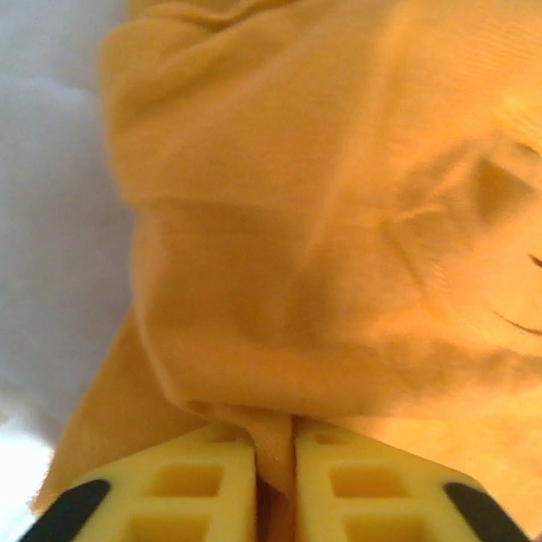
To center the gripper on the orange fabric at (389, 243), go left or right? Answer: Relative to the gripper, the orange fabric is on the right.
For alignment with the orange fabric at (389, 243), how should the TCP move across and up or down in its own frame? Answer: To center the orange fabric at (389, 243) on the tool axis, the gripper moves 1.1 in right and 1.2 in up.
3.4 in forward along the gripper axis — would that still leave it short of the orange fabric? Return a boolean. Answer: false
